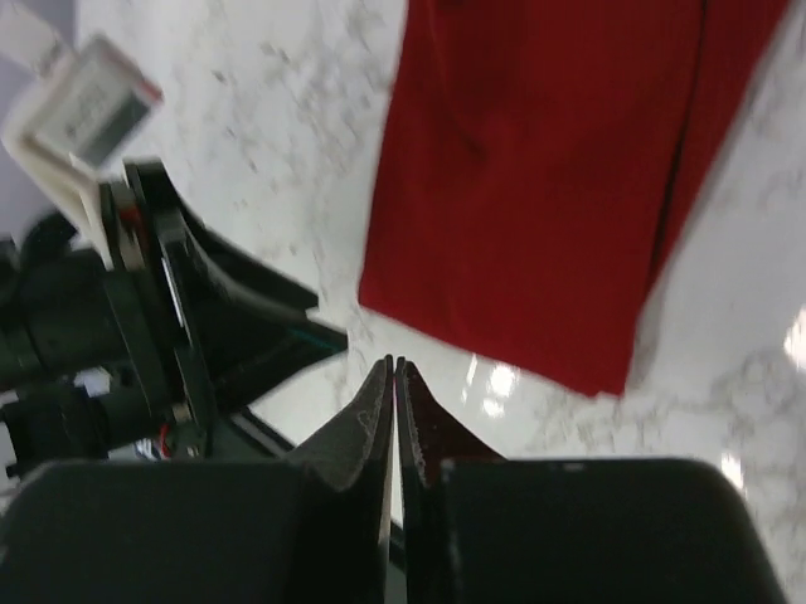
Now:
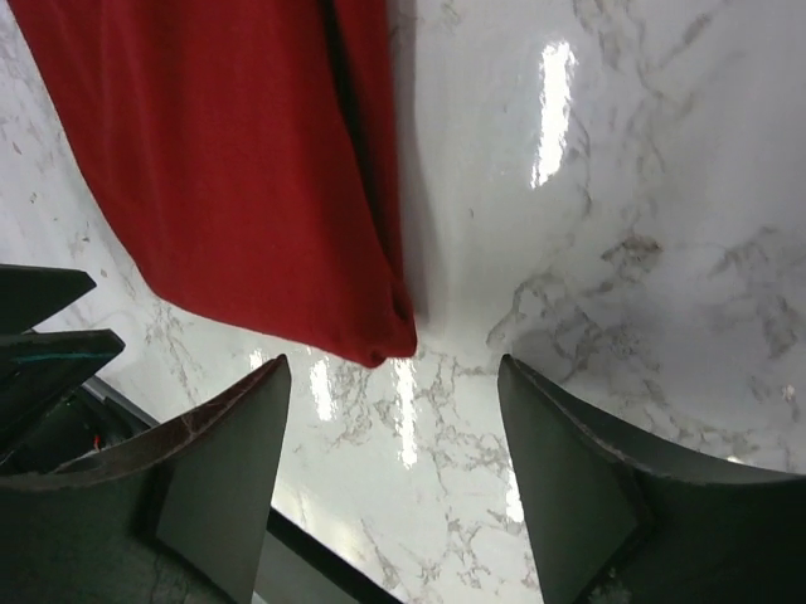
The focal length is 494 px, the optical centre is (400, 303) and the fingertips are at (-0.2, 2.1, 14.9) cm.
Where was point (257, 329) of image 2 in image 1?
[497, 357]
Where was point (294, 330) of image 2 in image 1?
[544, 365]
